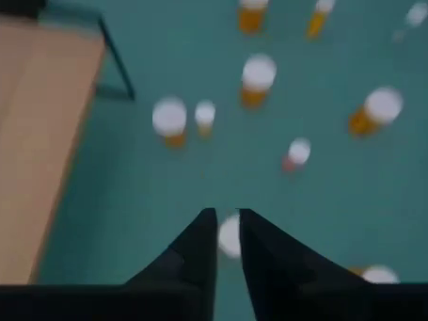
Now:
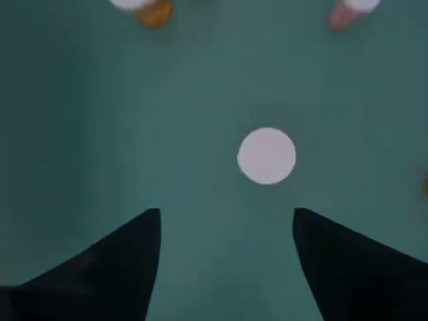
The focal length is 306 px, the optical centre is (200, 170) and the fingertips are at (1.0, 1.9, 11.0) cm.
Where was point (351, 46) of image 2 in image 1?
[292, 182]
